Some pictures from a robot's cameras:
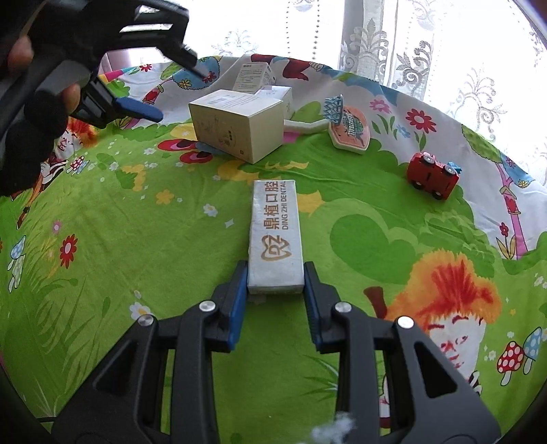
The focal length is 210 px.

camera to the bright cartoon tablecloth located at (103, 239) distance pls About 13.8cm
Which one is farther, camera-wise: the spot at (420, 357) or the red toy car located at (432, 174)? The red toy car located at (432, 174)
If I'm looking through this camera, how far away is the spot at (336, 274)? About 12.6cm
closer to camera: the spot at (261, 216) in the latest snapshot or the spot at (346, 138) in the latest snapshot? The spot at (261, 216) in the latest snapshot
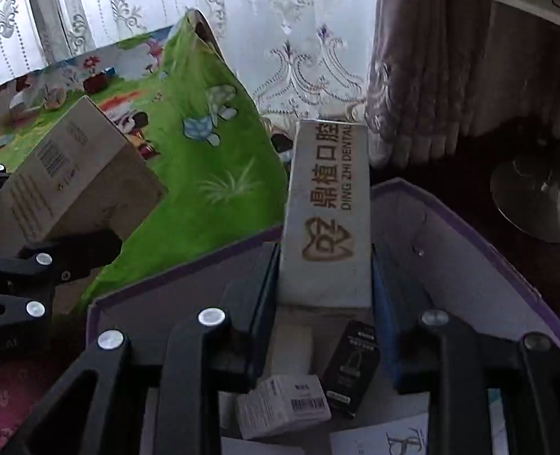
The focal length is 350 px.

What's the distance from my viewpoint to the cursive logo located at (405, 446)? About 22.5cm
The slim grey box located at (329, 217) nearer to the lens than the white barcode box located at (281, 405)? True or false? True
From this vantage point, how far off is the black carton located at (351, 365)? About 27.9cm
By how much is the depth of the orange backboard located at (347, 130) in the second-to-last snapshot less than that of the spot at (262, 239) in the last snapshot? 7.9cm
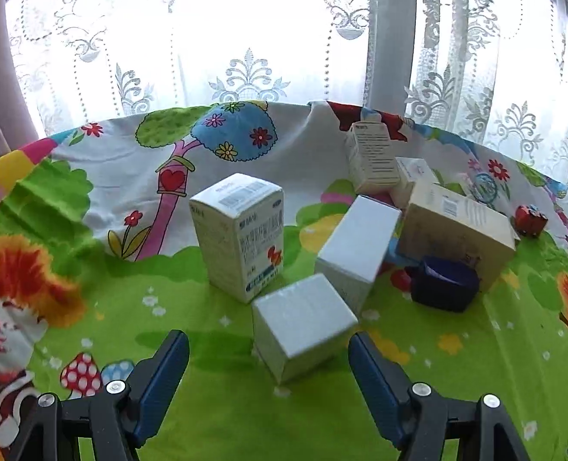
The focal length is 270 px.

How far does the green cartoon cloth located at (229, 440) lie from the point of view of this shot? About 10.2cm
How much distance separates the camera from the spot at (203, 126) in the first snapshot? About 20.2cm
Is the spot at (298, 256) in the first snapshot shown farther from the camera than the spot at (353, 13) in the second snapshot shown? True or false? False
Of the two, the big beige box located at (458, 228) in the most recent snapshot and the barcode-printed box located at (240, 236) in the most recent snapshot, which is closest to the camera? The barcode-printed box
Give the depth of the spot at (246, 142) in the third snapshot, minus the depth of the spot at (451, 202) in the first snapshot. 11.4cm
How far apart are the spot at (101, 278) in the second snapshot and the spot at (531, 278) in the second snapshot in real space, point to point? About 106.6cm
